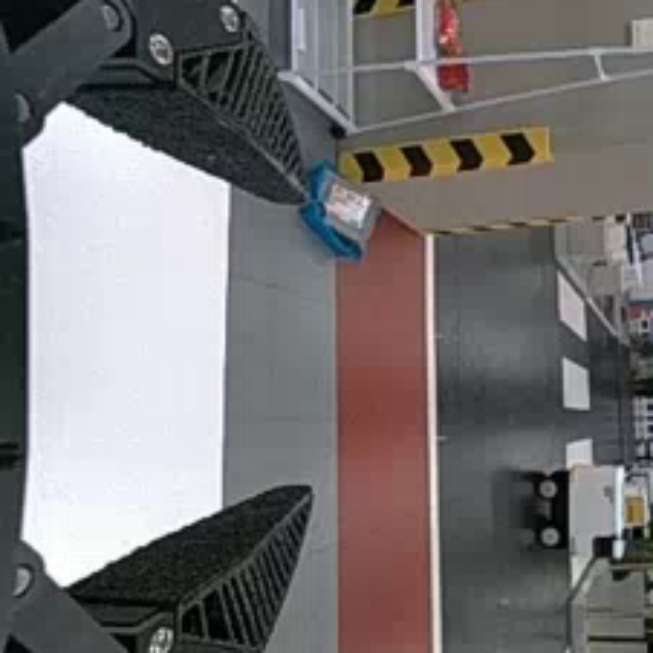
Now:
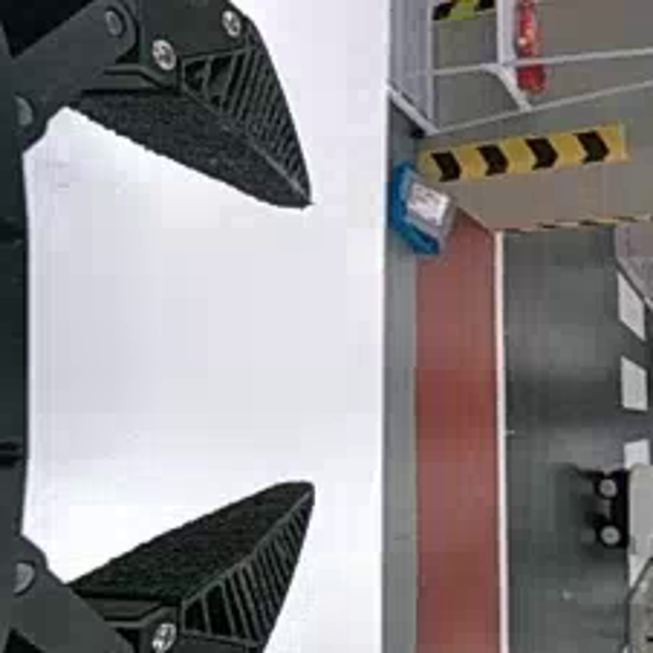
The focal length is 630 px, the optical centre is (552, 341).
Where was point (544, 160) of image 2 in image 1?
[469, 162]
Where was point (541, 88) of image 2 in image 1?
[465, 88]
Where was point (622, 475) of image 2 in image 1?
[562, 475]
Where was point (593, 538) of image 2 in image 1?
[533, 540]
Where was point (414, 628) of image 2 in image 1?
[336, 645]
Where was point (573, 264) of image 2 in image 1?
[511, 265]
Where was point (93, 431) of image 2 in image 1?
out of view
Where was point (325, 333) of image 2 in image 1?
[141, 365]
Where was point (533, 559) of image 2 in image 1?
[468, 565]
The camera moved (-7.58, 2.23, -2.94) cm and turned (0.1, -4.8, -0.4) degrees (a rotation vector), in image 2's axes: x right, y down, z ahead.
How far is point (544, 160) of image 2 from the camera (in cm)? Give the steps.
Match in image 1: (469, 162)
Lens distortion: small
Without the rotation = (469, 162) rotated by (-0.1, 4.8, 0.4) degrees = (523, 164)
Parallax in x = 523 - 544 = -21 px
Pixels from centre = 523 - 552 = -29 px
Depth = (focal length × move right - pixels from centre × move ahead) / parallax = (630 × (-7.58) - (-29) × (-2.94)) / (-21) = (-4775.4 - 85.26) / (-21) = -4860.66 / (-21) = 231.5 cm
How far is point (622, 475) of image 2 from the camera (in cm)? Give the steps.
Match in image 1: (562, 475)
Lens distortion: small
Without the rotation = (562, 475) rotated by (-0.1, 4.8, 0.4) degrees = (614, 477)
Parallax in x = 614 - 622 = -8 px, too small to triangulate
Depth ≈ 526.3 cm
